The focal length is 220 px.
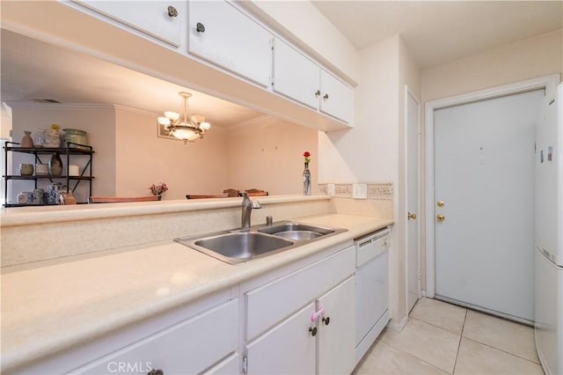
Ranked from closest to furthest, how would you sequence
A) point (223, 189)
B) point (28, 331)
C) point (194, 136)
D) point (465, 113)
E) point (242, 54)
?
point (28, 331), point (242, 54), point (465, 113), point (194, 136), point (223, 189)

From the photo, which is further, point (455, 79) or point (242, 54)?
point (455, 79)

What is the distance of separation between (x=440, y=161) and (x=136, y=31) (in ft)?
8.59

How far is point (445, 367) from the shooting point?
1438 millimetres

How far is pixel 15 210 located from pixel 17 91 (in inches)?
151

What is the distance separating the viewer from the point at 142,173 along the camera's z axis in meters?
4.11

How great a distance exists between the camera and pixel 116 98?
3.49 meters

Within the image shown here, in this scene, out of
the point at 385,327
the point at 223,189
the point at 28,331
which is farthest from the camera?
the point at 223,189

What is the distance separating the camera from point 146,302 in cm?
53

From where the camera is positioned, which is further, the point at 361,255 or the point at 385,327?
the point at 385,327

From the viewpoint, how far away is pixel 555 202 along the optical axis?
1214mm

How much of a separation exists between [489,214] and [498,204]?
108mm

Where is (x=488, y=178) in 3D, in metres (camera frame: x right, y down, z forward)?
(1.88, -0.08, 2.03)

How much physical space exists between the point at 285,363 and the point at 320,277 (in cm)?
36

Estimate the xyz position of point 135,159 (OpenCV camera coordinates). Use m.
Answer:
(-2.63, -0.50, 4.04)

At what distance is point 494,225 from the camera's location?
6.58 feet

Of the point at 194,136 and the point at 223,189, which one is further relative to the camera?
the point at 223,189

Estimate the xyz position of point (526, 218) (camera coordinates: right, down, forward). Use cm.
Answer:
(205, 26, 187)

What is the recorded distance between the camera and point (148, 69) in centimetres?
107

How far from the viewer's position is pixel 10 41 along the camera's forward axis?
2.07 metres

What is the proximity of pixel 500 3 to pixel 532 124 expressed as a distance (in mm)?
1005

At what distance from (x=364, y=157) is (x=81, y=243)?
1.94m

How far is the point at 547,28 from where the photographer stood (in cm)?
173
